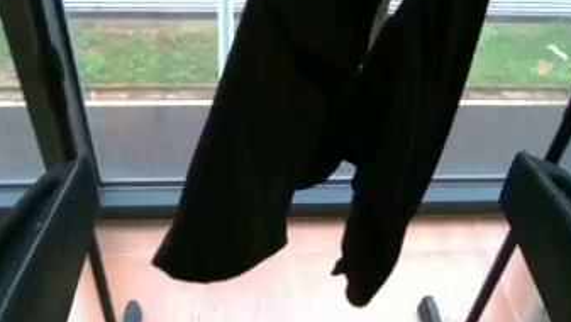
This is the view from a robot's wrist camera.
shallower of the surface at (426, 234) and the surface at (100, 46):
The surface at (100, 46).
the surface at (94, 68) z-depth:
4.9 ft.
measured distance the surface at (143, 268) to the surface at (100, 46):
2.0 ft.
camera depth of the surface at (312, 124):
2.3 ft.
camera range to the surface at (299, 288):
5.0 ft.
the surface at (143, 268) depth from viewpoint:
5.1 ft.
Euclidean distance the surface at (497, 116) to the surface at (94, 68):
3.7 ft.
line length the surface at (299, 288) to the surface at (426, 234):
1.5 ft.
